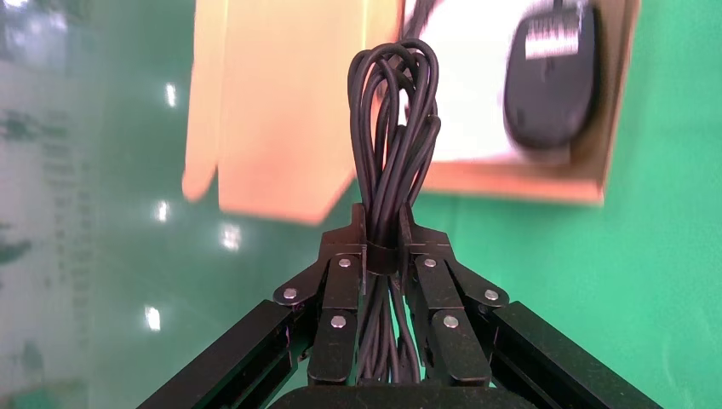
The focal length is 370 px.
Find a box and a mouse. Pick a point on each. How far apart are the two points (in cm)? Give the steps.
Box: pixel (520, 182), depth ≈ 26.7 cm
Mouse: pixel (548, 85), depth ≈ 24.8 cm
Offset across the image ≈ 6.5 cm
Depth offset = 26.7 − 24.8 = 1.9 cm
Total distance = √(offset across the image² + depth offset²) = √(6.5² + 1.9²) = 6.8 cm
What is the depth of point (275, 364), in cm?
9.6
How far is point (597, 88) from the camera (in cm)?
23.2
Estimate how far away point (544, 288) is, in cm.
27.5
